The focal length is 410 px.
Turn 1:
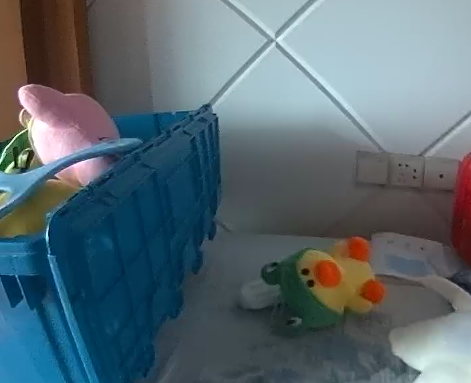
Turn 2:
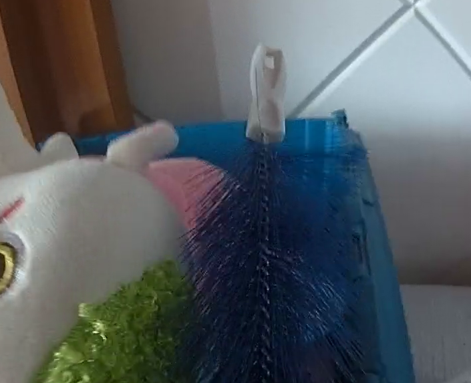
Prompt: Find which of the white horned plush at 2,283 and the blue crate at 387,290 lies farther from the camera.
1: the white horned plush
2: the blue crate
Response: 2

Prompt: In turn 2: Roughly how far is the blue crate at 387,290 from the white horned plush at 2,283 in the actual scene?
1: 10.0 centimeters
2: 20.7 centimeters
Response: 2

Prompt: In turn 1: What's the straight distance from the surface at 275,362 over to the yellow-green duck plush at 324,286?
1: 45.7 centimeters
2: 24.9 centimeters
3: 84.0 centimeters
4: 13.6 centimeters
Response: 4

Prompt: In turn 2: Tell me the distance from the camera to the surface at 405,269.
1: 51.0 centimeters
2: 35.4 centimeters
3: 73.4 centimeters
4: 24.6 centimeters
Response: 3

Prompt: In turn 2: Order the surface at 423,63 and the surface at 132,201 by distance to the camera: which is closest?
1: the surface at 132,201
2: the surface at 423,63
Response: 1

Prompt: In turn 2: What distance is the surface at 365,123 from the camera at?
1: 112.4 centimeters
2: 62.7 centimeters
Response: 2

